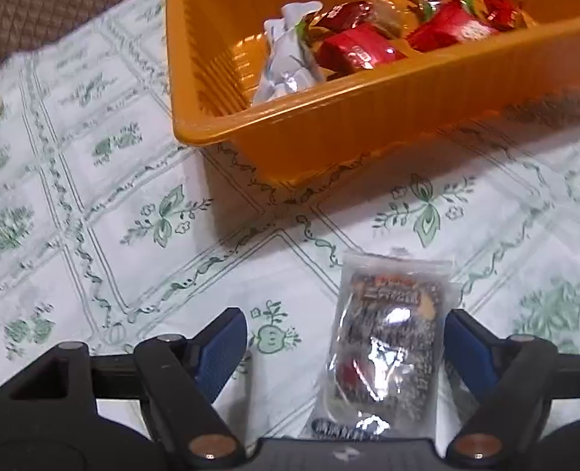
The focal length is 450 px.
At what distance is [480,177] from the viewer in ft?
0.679

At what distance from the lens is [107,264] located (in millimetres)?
229

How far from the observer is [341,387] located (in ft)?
0.459

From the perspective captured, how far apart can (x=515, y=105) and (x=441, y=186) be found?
0.077 metres

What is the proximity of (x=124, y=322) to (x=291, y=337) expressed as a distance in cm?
8.3

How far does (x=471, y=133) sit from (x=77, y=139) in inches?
10.44

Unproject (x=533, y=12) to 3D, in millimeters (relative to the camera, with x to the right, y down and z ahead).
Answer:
(177, -165, 270)

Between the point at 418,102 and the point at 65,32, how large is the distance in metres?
0.992

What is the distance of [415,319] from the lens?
0.480 ft

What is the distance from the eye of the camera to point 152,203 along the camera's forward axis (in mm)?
246

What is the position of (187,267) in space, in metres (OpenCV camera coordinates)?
(-0.049, 0.016, 0.216)

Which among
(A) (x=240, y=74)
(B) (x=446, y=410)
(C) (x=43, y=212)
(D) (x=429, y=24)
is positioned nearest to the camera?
(B) (x=446, y=410)

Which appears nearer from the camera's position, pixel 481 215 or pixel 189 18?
pixel 481 215

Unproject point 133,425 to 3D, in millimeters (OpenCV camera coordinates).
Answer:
(-68, 80, 173)

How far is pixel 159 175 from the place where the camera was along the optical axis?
0.848 feet

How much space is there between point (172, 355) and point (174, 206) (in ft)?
0.516

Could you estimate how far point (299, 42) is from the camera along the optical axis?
258mm

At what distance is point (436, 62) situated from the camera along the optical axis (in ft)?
0.530

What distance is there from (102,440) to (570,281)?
7.16 inches

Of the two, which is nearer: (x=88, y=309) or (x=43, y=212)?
(x=88, y=309)

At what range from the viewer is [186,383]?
0.271 feet

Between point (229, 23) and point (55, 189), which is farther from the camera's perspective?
point (229, 23)

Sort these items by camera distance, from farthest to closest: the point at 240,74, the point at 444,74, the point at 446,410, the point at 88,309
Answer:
1. the point at 240,74
2. the point at 88,309
3. the point at 444,74
4. the point at 446,410
